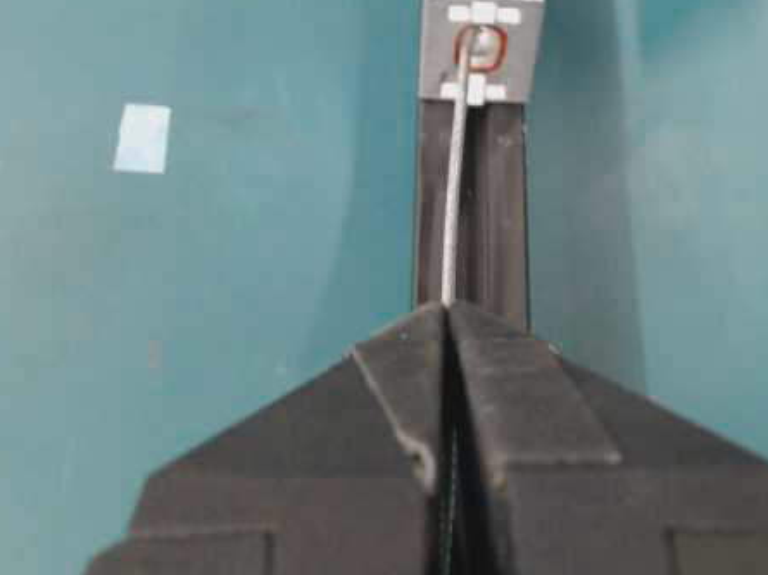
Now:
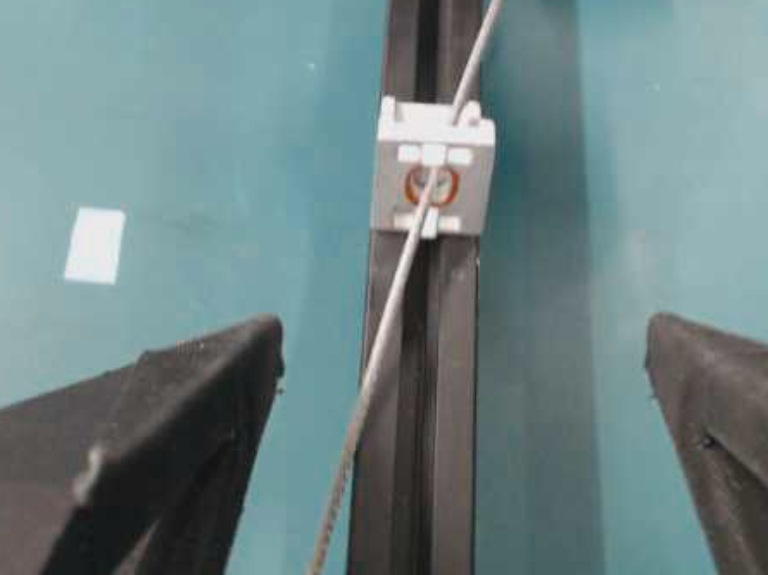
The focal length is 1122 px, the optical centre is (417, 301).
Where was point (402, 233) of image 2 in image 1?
[450, 102]
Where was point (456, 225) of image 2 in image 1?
[502, 92]
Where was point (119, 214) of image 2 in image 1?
[165, 110]
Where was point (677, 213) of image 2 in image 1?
[711, 95]
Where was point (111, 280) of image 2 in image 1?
[161, 170]
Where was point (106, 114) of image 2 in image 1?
[147, 13]
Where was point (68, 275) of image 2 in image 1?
[118, 165]
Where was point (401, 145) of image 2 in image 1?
[451, 5]
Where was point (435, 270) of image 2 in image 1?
[483, 137]
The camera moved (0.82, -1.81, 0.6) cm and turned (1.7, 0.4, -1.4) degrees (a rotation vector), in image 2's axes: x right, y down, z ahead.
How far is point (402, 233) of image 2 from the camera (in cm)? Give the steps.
In image 1: (450, 102)
Lens distortion: small
Without the rotation = (450, 102) rotated by (-1.7, -0.4, 1.4) degrees = (446, 137)
Shift in y = 137 - 233 = -96 px
Pixels from centre = 137 - 301 = -164 px
Depth = (focal length * move down - pixels from centre * move ahead) / shift = (1122 * (-1.81) - (-164) * 0.6) / (-96) = (-2030.82 - (-98.4)) / (-96) = -1932.42 / (-96) = 20.1 cm
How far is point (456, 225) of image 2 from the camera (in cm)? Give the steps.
In image 1: (502, 92)
Lens distortion: small
Without the rotation = (502, 92) rotated by (-1.7, -0.4, 1.4) degrees = (498, 128)
Shift in y = 128 - 225 = -97 px
Pixels from centre = 128 - 301 = -173 px
Depth = (focal length * move down - pixels from centre * move ahead) / shift = (1122 * (-1.81) - (-173) * 0.6) / (-97) = (-2030.82 - (-103.8)) / (-97) = -1927.02 / (-97) = 19.9 cm
